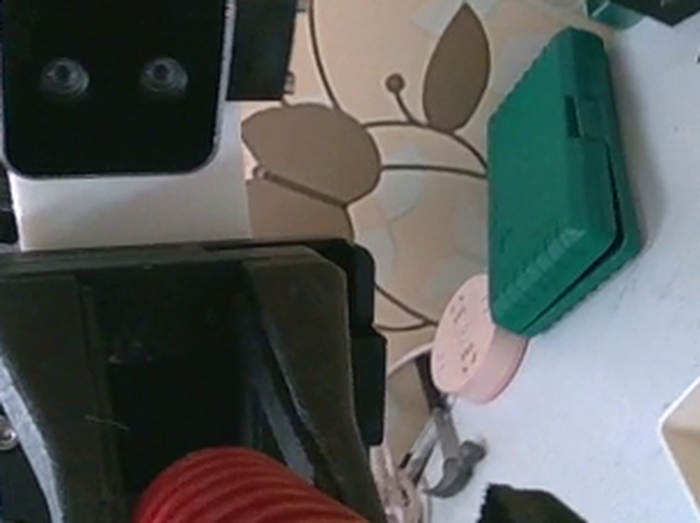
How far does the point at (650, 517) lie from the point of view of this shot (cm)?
51.9 centimeters.
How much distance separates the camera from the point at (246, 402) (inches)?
6.2 inches.
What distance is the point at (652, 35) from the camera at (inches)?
27.2 inches.
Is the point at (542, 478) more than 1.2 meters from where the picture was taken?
Nope.
